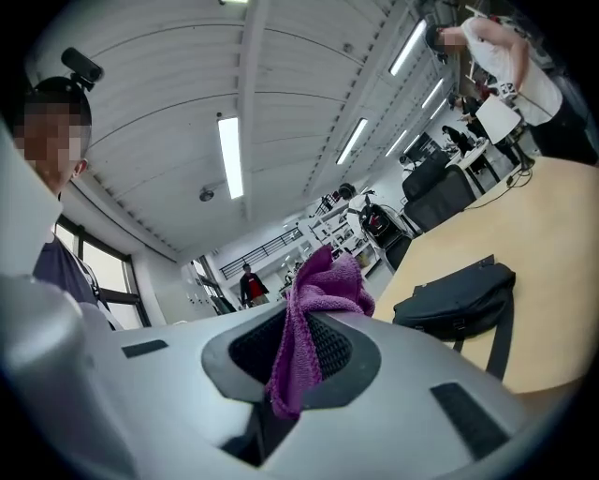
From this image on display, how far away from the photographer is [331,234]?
3.502 m

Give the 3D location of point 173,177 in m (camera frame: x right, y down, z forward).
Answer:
(-1.697, -0.815, 1.516)

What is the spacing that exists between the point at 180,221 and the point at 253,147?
186.6 centimetres

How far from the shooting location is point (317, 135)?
242.7 centimetres

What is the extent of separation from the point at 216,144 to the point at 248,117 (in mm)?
586

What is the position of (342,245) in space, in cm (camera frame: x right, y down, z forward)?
(112.3, 21.0, 338.2)

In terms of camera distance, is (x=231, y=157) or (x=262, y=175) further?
(x=262, y=175)

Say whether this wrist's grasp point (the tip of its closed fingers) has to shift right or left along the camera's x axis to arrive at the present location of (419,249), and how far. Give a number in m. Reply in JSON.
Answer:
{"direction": "right", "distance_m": 0.769}

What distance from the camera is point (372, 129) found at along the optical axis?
3.060 metres

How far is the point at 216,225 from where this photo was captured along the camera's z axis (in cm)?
297.6

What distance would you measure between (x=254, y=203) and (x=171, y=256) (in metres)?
2.194

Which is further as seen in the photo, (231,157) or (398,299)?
(231,157)

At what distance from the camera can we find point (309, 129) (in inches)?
86.76

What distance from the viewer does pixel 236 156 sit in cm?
148.0

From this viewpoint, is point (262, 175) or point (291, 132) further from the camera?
point (262, 175)

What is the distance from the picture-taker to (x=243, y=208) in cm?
309.2

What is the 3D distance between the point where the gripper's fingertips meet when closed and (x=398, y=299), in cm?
61.8

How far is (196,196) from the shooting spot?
2.035 m

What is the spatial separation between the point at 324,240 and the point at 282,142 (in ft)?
8.332

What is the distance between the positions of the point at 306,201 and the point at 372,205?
9.322 feet

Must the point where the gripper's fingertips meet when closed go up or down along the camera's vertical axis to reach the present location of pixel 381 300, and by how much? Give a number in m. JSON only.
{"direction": "down", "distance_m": 0.251}

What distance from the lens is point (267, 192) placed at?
120.99 inches

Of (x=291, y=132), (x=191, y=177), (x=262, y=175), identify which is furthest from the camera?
(x=262, y=175)

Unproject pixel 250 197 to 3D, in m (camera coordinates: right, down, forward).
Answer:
(-0.909, -0.777, 2.683)

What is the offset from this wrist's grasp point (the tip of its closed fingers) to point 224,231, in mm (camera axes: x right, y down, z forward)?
(-1788, -190, 3206)

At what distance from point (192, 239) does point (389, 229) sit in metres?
3.617

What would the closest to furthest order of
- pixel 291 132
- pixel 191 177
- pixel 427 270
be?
1. pixel 427 270
2. pixel 191 177
3. pixel 291 132
